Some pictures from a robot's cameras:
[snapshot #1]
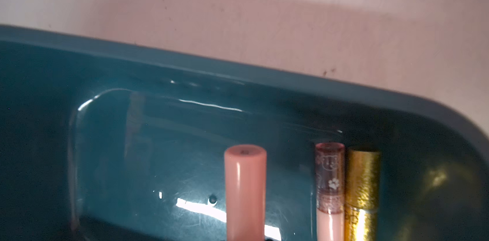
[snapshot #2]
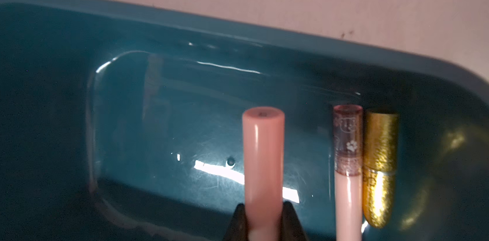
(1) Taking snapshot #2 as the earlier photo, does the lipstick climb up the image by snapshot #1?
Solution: No
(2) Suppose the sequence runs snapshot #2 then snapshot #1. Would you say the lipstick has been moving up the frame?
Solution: No
